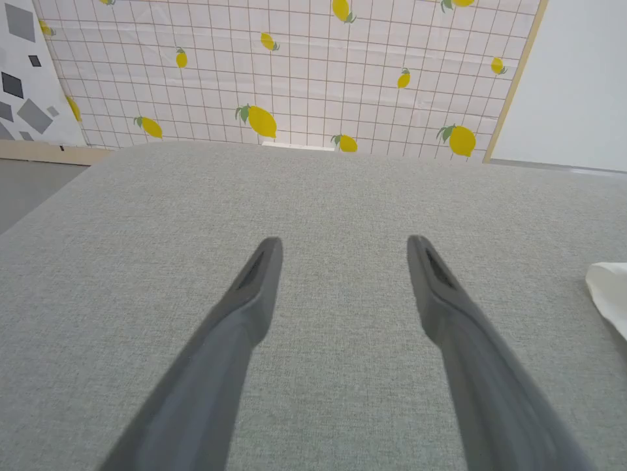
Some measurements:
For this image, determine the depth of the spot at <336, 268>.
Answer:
0.261 m.
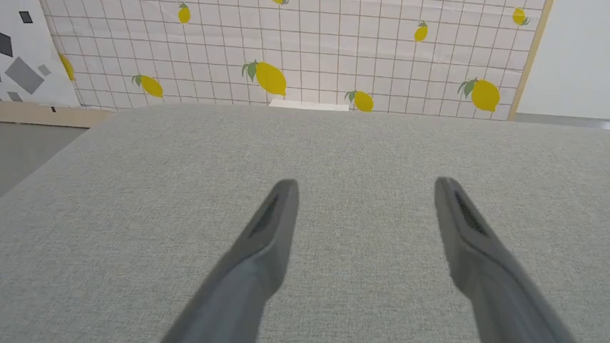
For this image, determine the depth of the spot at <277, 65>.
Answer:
0.947 m.
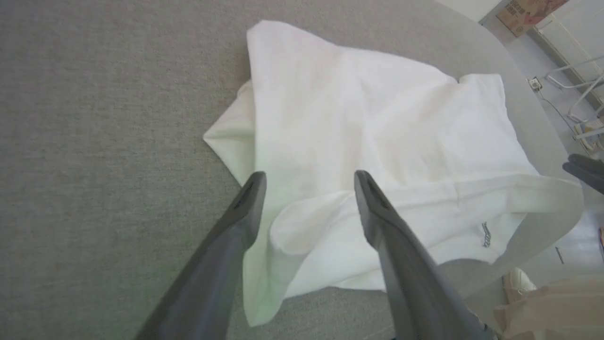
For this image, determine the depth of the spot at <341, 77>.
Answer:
0.173 m.
